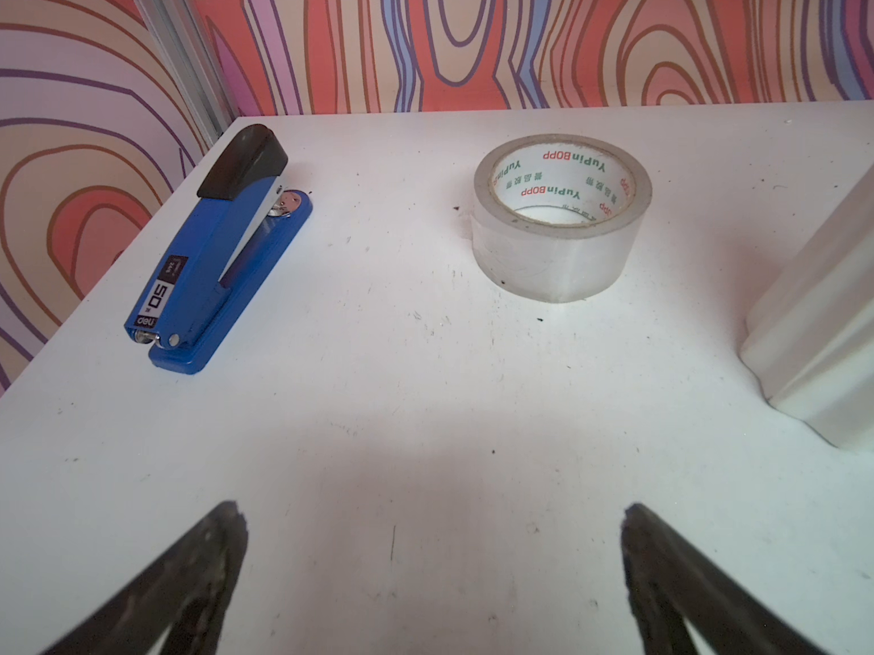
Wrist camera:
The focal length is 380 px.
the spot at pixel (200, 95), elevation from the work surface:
2.2 centimetres
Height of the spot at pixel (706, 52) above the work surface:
2.7 centimetres
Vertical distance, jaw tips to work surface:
6.8 centimetres
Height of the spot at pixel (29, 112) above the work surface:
7.7 centimetres
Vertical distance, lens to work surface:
17.3 centimetres
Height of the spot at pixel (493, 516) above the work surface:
0.0 centimetres
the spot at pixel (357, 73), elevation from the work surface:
2.4 centimetres
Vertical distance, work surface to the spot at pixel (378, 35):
5.5 centimetres
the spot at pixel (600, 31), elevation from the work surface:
4.8 centimetres
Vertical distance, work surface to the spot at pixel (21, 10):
12.0 centimetres
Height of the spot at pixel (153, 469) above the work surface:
0.0 centimetres
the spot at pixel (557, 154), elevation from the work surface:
3.9 centimetres
